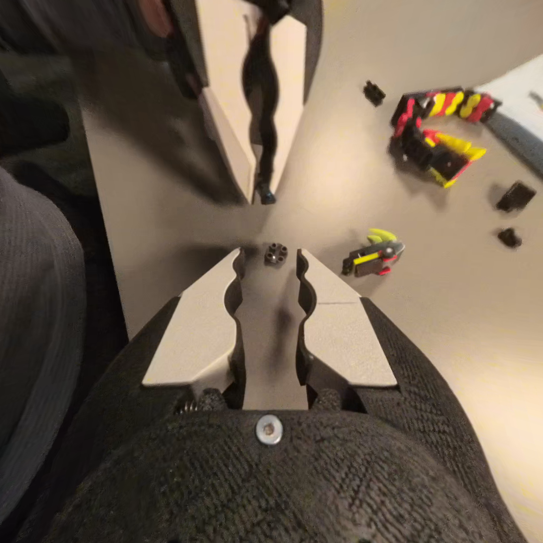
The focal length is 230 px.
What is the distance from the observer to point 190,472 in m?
0.04

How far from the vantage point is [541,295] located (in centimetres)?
15.4

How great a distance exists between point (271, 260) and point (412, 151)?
13.7cm

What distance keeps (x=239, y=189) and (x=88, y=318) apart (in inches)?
6.89

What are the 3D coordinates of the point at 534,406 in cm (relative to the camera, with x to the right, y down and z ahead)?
(15.7, 8.0, 13.6)

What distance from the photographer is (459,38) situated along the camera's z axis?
22.2cm

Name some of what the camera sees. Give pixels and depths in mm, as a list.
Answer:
- bench [351, 198]: 177 mm
- larger half-built model [435, 132]: 167 mm

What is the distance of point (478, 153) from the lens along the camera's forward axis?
15.0cm

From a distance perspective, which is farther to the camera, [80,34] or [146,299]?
[80,34]

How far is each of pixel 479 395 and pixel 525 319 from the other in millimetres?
61

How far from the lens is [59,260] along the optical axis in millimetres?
193

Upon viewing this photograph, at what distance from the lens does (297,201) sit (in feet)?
0.58

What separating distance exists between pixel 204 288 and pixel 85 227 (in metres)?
0.21

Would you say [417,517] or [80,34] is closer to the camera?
[417,517]

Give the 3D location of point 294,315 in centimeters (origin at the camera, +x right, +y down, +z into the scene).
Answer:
(1.6, 3.0, 15.4)

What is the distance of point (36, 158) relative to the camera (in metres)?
1.03

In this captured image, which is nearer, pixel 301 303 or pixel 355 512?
pixel 355 512

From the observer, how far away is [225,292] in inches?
3.82
